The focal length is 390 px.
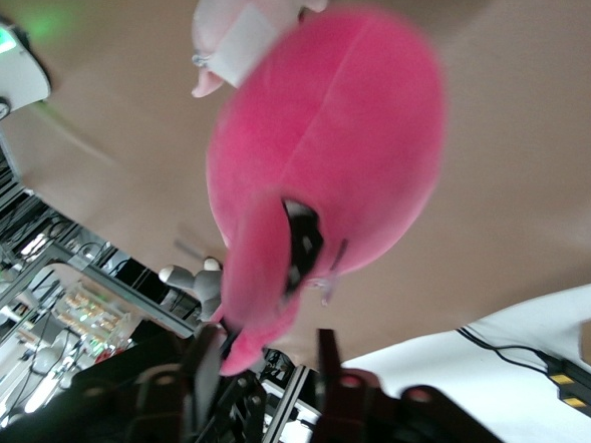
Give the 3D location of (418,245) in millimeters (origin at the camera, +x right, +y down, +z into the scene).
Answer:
(213, 41, 673)

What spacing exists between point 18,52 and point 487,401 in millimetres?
1321

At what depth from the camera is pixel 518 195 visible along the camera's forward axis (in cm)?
51.5

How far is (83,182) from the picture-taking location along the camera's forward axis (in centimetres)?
113.1

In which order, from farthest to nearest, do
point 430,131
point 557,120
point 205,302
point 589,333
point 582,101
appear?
1. point 205,302
2. point 589,333
3. point 557,120
4. point 582,101
5. point 430,131

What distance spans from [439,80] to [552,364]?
76.8 centimetres

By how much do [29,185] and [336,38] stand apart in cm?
152.8

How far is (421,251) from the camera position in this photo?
0.681 metres

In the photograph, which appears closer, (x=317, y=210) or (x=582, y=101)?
(x=317, y=210)

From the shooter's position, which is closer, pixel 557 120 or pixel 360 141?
pixel 360 141

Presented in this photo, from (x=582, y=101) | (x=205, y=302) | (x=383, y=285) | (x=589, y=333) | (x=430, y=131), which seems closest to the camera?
(x=430, y=131)

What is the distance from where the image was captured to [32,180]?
132.2 cm

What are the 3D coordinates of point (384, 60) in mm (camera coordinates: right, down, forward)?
(45, -82, 197)

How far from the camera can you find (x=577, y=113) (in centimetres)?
40.8

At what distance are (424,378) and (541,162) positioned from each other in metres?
0.768

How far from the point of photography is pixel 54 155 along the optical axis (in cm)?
108.3

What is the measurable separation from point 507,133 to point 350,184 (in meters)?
0.361

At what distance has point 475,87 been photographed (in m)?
0.435

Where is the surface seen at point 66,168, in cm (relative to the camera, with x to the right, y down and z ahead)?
(-66.5, -15.3, 111.4)

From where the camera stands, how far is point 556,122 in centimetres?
42.4

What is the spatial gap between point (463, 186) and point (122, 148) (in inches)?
28.51

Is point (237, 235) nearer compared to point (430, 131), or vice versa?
point (237, 235)

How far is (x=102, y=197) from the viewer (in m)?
1.151
